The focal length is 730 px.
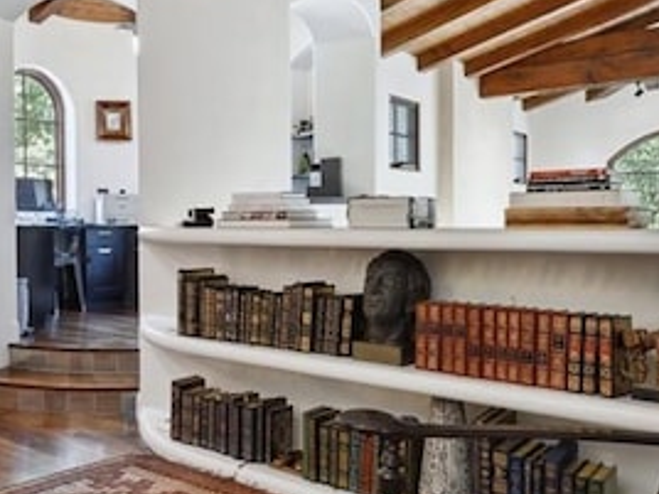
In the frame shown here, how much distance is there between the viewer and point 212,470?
3.27m

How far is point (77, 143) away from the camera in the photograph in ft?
24.2

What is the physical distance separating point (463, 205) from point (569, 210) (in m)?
5.53

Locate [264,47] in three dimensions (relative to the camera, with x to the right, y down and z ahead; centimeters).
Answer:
(-38, -111, 401)

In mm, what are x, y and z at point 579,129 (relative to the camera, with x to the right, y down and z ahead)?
(3482, -1724, 11363)

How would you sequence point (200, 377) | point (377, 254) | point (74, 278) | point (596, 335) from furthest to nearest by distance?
1. point (74, 278)
2. point (200, 377)
3. point (377, 254)
4. point (596, 335)

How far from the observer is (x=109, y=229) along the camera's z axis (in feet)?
22.4

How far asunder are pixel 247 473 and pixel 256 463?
0.20 feet

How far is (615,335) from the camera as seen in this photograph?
2.40 metres

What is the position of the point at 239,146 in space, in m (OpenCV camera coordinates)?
(-0.50, -0.55, 3.92)

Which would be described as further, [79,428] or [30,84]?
[30,84]

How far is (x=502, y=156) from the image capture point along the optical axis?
940cm

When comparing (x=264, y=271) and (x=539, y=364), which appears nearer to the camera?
(x=539, y=364)

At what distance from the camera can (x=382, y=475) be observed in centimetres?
178

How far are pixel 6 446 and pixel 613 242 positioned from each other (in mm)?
2973

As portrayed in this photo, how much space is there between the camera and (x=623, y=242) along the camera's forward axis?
7.37 feet

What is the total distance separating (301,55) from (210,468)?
5.60 metres

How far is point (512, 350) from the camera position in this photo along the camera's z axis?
254 centimetres

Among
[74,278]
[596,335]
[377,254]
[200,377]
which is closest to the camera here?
[596,335]

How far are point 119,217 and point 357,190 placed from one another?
2532 mm

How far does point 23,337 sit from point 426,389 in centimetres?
341

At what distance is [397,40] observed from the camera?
6146mm

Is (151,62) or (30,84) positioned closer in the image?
(151,62)
